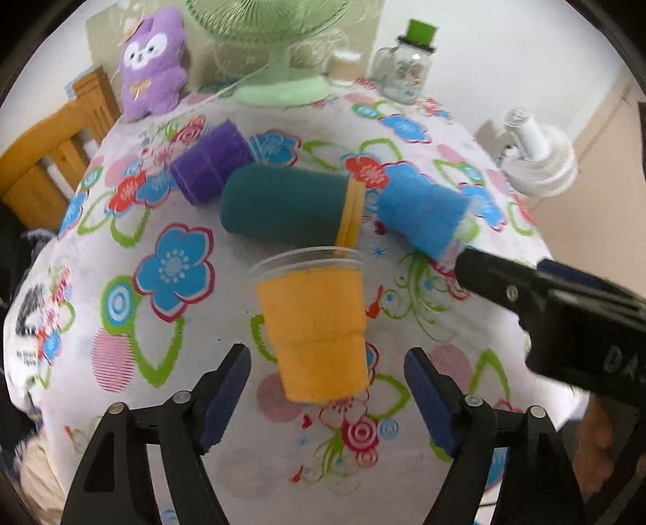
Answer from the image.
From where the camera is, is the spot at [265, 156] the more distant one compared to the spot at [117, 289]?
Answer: Yes.
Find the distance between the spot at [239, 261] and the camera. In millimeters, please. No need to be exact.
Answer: ~202 millimetres.
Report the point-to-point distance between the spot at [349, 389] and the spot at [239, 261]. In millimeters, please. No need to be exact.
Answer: ~137 millimetres.
